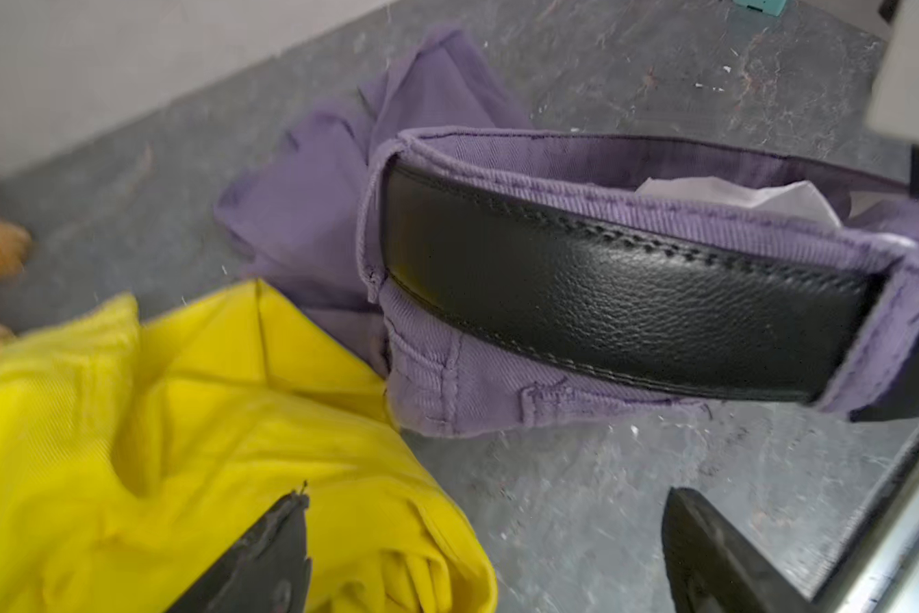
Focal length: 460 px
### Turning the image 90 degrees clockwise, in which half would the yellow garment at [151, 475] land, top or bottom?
Top

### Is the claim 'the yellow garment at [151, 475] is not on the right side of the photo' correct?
Yes

